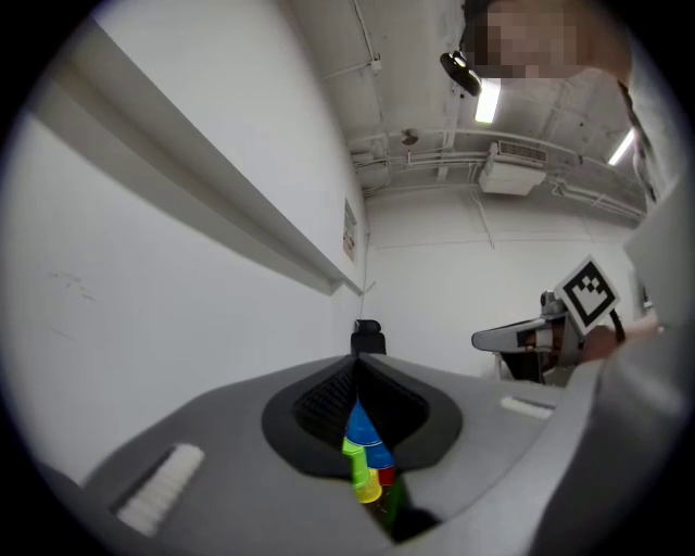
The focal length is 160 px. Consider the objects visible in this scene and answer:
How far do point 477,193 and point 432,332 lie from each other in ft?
7.40

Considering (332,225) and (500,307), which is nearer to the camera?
(332,225)

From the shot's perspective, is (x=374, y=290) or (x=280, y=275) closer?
(x=280, y=275)

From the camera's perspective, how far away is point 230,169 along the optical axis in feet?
1.18

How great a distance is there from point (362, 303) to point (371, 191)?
1.68 metres

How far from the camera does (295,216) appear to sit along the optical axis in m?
0.66

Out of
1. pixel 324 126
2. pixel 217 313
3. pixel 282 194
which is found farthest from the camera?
pixel 324 126

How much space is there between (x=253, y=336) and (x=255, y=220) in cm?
48.2

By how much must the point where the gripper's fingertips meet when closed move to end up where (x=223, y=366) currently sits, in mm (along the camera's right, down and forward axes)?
(-439, 258, 322)

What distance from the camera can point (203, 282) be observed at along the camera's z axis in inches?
16.17

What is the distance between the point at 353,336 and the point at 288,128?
165.3 centimetres

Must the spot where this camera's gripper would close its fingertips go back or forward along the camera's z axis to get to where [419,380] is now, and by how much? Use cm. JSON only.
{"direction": "back", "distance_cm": 4.3}

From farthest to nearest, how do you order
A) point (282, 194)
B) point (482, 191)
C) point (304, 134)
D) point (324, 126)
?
1. point (482, 191)
2. point (324, 126)
3. point (304, 134)
4. point (282, 194)

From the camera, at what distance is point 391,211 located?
7.617 feet

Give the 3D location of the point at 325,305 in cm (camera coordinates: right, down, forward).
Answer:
(-19.5, 24.5, 129.0)

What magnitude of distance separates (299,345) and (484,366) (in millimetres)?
2025

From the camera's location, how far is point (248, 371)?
0.53 m

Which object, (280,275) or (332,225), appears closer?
(280,275)

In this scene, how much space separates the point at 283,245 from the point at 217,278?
1.346 ft

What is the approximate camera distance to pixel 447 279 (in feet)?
6.02

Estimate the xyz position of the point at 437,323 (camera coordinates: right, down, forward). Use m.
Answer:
(1.015, 0.555, 1.722)

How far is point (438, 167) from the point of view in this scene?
6.500 feet

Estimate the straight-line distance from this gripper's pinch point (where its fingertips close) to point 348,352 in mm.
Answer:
1484

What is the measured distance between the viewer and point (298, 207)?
67.3 cm

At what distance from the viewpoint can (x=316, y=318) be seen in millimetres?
1138

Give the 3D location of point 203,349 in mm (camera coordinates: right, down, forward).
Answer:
(-451, 229, 379)

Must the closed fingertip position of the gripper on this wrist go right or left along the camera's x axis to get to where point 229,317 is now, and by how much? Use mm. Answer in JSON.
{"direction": "left", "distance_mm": 432}
